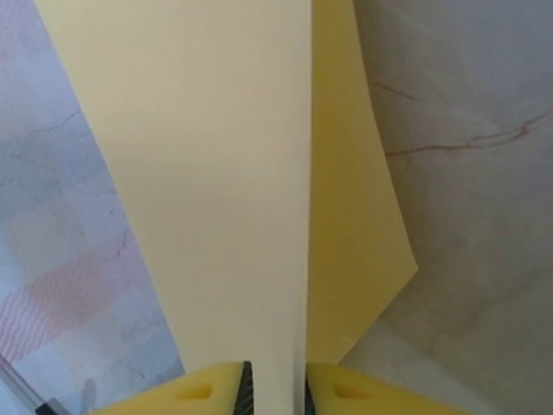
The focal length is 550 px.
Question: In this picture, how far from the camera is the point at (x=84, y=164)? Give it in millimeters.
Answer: ~174 millimeters.

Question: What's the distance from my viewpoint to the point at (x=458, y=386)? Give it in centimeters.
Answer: ~9.8 centimeters.

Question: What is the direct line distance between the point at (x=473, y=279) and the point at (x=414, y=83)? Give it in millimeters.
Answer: ~31 millimeters.

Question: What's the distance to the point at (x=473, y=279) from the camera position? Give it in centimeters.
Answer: ~8.4 centimeters.

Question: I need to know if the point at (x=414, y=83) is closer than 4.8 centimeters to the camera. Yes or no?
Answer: No.

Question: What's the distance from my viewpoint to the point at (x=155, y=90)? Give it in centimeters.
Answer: ~12.1 centimeters.

